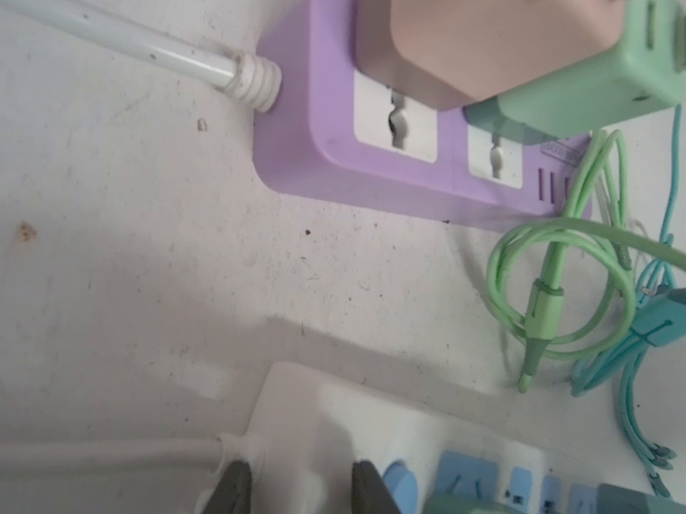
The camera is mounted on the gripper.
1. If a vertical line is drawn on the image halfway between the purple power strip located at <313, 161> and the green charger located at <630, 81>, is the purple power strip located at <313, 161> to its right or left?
Left
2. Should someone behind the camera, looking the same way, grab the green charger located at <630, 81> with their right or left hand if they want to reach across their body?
Left
